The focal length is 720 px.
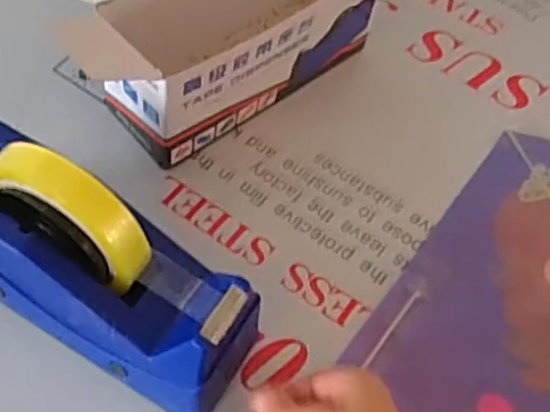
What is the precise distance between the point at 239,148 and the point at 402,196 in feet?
0.417

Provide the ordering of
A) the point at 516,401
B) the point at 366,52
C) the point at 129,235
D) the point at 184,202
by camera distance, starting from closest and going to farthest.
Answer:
the point at 129,235 → the point at 516,401 → the point at 184,202 → the point at 366,52

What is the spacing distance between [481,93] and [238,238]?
0.248m

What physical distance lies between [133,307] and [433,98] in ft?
1.050

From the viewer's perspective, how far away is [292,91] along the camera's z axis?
22.64 inches

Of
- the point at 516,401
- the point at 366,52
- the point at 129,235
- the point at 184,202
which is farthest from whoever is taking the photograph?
the point at 366,52

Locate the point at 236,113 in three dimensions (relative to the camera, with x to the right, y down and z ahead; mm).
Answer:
(-29, -69, 531)

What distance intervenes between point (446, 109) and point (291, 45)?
0.159 m

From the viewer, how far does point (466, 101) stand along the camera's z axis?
1.949 ft

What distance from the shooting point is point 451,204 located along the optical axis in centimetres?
53.6

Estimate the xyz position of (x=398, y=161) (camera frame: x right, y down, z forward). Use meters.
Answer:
(0.094, -0.035, 0.553)

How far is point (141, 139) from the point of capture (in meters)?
0.528

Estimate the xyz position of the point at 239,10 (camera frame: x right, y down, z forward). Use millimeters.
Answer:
(-29, -159, 577)

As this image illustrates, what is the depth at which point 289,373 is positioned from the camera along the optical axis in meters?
0.459

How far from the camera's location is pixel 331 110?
0.575m

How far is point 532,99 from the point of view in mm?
607

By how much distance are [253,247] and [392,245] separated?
99 millimetres

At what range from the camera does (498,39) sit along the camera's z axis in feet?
2.112

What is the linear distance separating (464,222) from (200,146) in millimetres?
201

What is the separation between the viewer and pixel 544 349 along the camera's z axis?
1.587ft

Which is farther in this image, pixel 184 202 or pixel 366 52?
pixel 366 52

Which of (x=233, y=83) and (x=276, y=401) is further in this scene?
(x=233, y=83)
